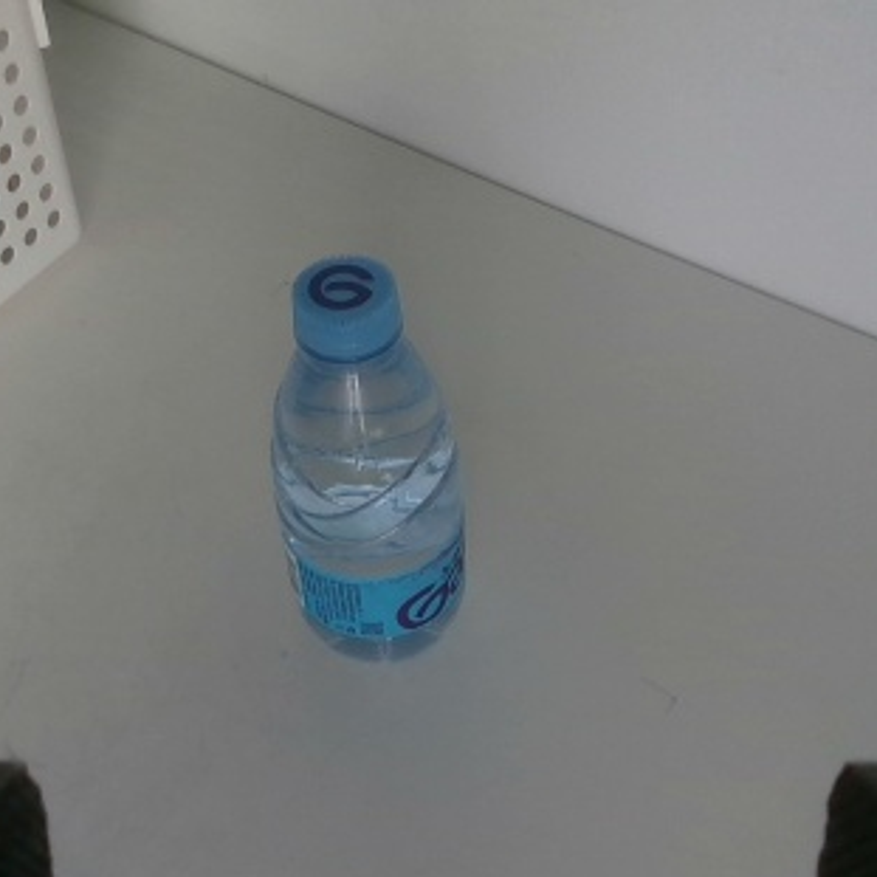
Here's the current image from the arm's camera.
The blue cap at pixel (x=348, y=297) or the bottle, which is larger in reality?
the bottle
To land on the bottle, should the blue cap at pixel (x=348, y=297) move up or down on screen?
down
